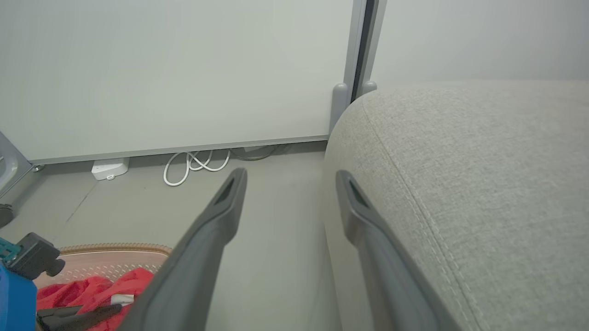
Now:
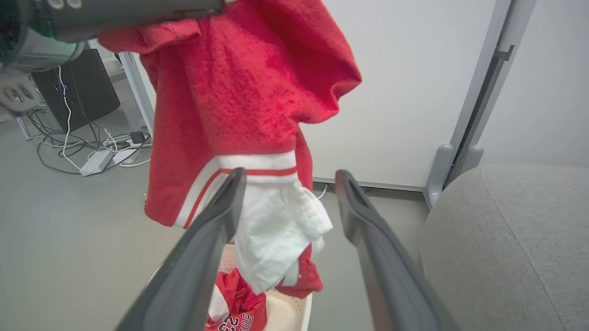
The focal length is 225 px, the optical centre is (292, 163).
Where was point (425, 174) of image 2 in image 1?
[326, 120]
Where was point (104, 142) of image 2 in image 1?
out of view
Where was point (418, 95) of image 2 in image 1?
[298, 25]
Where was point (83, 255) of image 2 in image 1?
out of view
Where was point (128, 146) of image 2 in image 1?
out of view
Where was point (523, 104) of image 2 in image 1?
[407, 28]
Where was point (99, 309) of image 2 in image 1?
out of view
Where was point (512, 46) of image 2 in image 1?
out of view
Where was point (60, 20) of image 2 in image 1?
moved
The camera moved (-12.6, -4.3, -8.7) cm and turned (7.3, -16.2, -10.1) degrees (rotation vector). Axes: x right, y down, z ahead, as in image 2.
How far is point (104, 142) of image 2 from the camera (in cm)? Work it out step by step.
In image 1: out of view, so can't triangulate
Estimated depth ≈ 126.6 cm
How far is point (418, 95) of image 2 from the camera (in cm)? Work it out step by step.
In image 1: (298, 25)
Lens distortion: small
Without the rotation = (298, 25) rotated by (-7.3, 16.2, 10.1) degrees = (383, 63)
Parallax in x = 383 - 418 = -35 px
Pixels from centre = 383 - 292 = 91 px
Depth = (focal length × move right - pixels from centre × move ahead) / parallax = (225 × (-12.6) - 91 × (-8.7)) / (-35) = (-2835 - (-791.7)) / (-35) = -2043.3 / (-35) = 58.4 cm
